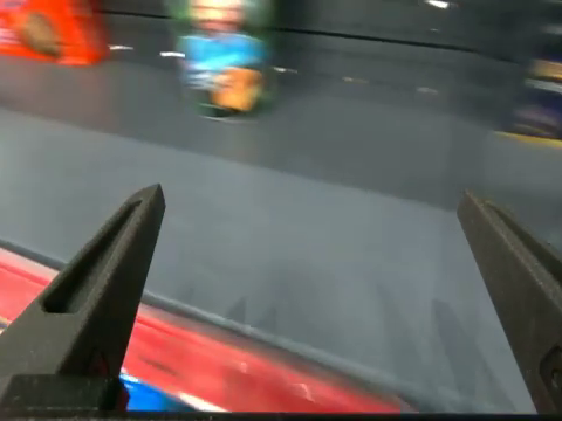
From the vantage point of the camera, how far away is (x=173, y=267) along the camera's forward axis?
0.771 feet

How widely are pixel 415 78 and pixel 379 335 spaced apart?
11.98 inches

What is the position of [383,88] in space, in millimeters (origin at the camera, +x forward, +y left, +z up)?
(421, -112, 134)

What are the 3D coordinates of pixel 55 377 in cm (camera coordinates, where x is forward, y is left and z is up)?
(6.3, 3.6, -2.7)

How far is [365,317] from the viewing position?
0.206 metres

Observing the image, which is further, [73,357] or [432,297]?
[432,297]

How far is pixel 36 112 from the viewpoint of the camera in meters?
0.391

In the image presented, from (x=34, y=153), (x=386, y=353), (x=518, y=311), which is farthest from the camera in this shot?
(x=34, y=153)

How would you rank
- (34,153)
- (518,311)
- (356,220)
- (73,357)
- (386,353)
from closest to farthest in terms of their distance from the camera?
(73,357) → (518,311) → (386,353) → (356,220) → (34,153)

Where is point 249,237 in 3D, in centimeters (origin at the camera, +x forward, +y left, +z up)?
(24.9, 2.0, -1.8)

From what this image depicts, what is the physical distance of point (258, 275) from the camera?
22.7cm

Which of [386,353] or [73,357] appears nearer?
[73,357]

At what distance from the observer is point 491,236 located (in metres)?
0.105

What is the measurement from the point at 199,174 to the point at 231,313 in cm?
13.0

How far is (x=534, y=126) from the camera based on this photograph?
0.365m

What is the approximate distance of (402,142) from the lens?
34.2cm

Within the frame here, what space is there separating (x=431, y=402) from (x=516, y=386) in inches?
1.63

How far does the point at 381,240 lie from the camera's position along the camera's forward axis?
24.8 centimetres

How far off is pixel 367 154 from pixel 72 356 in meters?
0.288

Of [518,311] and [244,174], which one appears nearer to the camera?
[518,311]

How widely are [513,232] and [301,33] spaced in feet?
1.206

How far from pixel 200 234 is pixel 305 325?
3.66 inches

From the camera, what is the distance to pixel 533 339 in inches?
3.40
